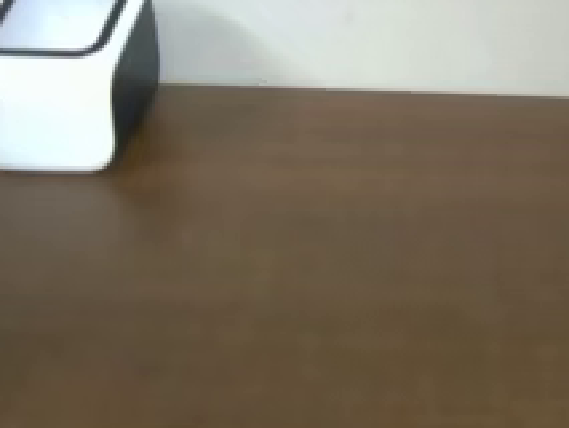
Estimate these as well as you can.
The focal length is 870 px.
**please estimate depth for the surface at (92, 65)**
20.8 in.

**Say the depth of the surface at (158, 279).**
17.6 in.

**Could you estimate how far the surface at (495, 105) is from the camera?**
23.5 in.

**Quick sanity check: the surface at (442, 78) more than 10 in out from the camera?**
Yes.

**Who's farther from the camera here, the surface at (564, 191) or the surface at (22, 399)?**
The surface at (564, 191).

